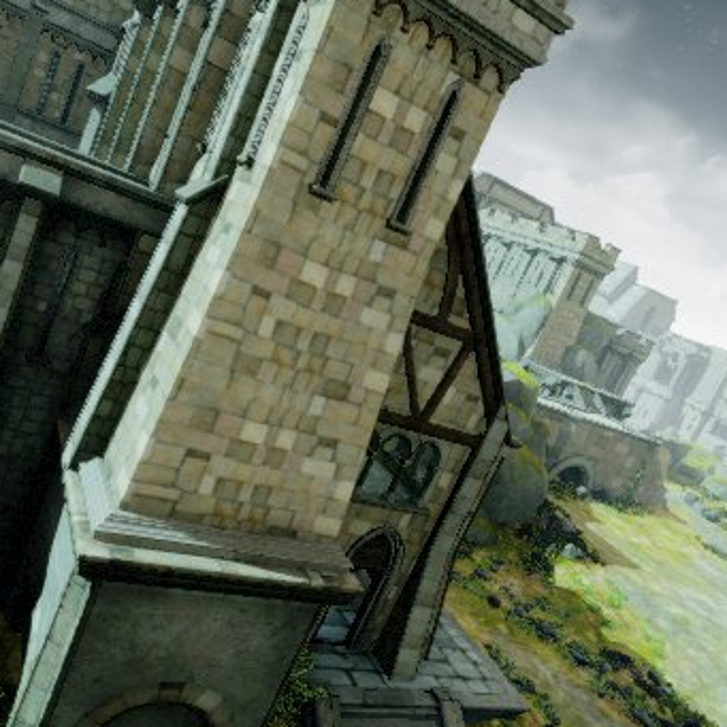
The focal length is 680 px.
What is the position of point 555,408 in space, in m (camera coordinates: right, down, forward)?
(11.86, 2.73, 44.54)

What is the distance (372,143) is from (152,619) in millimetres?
8746

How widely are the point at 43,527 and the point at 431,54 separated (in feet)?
38.9

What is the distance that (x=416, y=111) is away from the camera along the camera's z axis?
11.2m

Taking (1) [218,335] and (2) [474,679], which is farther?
(2) [474,679]

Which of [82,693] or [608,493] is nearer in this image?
[82,693]

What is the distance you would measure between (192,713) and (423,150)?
11.2m

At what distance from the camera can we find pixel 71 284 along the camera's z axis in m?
13.7

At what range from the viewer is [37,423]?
1427 centimetres

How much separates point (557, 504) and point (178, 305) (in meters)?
34.0

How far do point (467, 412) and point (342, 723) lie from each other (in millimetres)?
7839

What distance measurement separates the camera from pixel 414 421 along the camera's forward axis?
53.7 feet

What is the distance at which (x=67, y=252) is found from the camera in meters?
13.4

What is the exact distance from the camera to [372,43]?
10432 mm

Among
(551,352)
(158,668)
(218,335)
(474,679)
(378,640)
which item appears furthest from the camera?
(551,352)

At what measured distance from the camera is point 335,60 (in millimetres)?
10295

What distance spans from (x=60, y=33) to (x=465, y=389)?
68.6 feet

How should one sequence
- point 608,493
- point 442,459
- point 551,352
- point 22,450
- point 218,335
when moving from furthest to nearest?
point 551,352
point 608,493
point 442,459
point 22,450
point 218,335

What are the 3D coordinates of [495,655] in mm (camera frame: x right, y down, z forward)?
(4309, 9739, 23691)

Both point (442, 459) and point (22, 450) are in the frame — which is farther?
point (442, 459)

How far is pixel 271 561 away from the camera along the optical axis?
12.2 m

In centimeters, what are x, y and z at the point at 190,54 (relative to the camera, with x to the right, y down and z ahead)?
(-430, -767, 1634)

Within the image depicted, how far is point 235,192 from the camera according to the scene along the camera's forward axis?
11.3m
